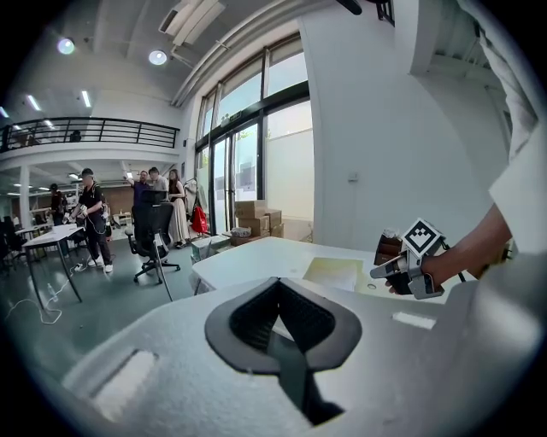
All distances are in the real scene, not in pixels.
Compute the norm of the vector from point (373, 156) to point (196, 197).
3.12 m.
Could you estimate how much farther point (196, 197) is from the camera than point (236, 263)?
2.07 m.
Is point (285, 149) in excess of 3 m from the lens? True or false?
False.
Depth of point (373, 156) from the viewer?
0.92 m.
